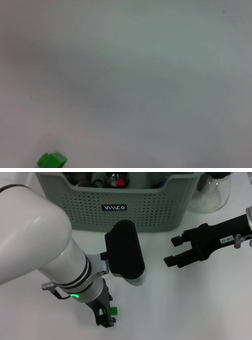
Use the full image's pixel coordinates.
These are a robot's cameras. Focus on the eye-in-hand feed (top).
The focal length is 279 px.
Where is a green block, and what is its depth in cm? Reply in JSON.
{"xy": [52, 160], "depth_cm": 18.4}
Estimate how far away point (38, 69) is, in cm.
21.1
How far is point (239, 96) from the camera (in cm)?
20.7
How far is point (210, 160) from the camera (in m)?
0.196
